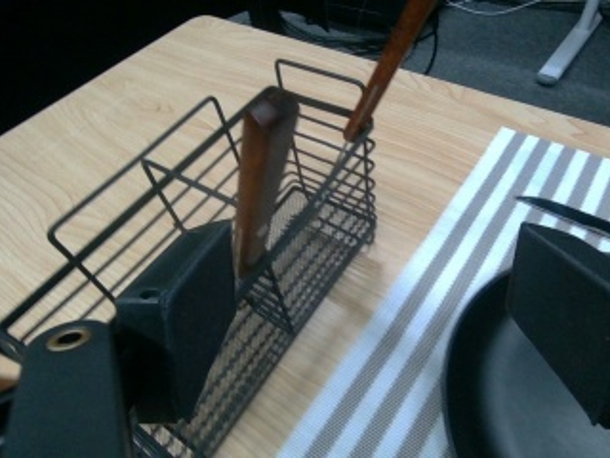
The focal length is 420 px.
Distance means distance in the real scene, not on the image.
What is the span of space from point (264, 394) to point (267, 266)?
127 mm

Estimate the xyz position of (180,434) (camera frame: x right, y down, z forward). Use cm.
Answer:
(-7.7, 12.7, 26.0)

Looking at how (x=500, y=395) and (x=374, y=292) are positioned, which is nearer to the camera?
(x=500, y=395)

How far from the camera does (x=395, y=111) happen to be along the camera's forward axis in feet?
1.448

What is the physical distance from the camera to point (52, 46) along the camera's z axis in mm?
1179

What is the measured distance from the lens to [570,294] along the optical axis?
0.075 m

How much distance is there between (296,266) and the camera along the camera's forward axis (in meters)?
0.337

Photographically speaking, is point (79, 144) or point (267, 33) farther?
point (267, 33)

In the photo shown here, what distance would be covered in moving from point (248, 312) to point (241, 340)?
0.021 m

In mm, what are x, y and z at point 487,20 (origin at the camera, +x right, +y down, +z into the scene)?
(760, -871, 1672)

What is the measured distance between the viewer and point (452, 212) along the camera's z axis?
0.346 meters

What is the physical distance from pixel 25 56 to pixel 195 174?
1025mm

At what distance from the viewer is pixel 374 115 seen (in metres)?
0.442

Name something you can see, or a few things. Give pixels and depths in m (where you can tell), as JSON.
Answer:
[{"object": "black plate", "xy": [502, 382], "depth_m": 0.250}, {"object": "rack", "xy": [216, 191]}, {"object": "mat", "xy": [462, 250], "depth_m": 0.321}]

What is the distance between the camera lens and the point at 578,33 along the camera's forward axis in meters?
1.440

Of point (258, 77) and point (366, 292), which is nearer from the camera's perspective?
point (366, 292)

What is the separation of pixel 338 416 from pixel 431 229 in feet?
0.541

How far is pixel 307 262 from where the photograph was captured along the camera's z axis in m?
0.333
